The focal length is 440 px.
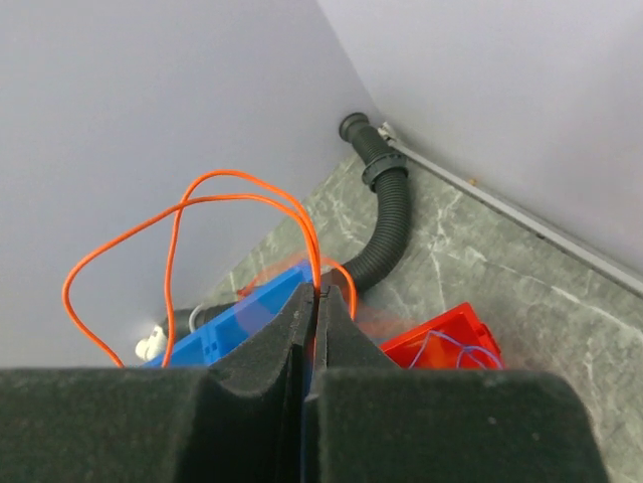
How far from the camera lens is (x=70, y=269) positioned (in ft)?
1.981

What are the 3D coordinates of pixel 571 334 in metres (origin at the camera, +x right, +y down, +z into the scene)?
(0.256, 0.095, 0.436)

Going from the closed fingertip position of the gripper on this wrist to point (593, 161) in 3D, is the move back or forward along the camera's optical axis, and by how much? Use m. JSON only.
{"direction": "forward", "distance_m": 0.227}

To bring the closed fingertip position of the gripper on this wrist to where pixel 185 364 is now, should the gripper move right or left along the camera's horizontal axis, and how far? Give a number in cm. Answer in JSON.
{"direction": "left", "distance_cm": 17.2}

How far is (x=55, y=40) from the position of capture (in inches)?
18.36

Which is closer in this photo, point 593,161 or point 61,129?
point 593,161

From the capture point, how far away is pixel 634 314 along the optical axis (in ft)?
1.369

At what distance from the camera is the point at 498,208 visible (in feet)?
1.814

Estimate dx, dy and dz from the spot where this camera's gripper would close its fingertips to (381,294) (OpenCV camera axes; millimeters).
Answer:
(80, 51, 423)

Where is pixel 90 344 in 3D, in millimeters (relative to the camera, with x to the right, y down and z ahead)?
(-355, 159, 680)

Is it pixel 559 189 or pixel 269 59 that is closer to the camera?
pixel 559 189

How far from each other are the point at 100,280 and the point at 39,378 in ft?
2.199

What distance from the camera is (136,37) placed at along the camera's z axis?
0.502 m

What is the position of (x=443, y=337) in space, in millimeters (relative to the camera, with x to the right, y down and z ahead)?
(124, 97, 437)

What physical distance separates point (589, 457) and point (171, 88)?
0.595 m

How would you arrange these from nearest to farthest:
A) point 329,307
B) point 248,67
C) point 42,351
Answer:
1. point 329,307
2. point 248,67
3. point 42,351

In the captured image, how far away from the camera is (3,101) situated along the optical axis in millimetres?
471

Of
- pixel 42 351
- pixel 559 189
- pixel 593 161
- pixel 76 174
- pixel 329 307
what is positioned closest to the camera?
pixel 329 307

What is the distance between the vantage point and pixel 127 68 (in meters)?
0.513

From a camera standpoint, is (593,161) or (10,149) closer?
(593,161)

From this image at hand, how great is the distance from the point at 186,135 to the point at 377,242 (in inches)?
11.51

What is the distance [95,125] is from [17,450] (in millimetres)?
577

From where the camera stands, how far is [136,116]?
1.786 feet

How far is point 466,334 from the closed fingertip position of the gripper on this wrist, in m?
0.318

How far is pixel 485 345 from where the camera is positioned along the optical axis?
15.72 inches

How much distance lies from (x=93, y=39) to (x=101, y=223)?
231 millimetres

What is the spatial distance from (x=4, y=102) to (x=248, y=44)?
0.283m
